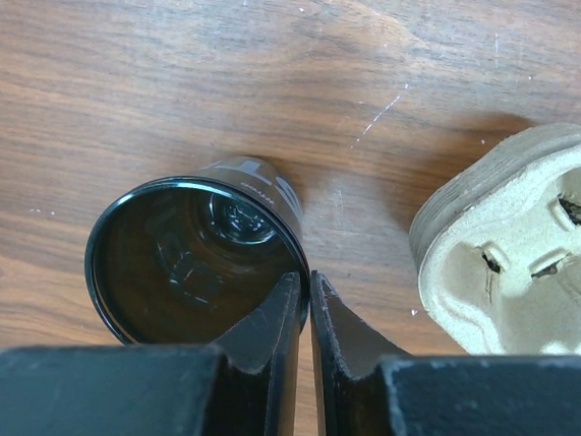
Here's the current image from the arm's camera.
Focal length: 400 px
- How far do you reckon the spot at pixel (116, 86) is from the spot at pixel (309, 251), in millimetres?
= 148
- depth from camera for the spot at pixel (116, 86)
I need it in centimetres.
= 23.2
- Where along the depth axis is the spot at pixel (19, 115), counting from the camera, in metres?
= 0.246
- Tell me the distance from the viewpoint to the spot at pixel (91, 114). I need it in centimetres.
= 24.0
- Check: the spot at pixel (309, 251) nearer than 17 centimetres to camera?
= Nope
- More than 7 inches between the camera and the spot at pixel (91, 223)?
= Yep
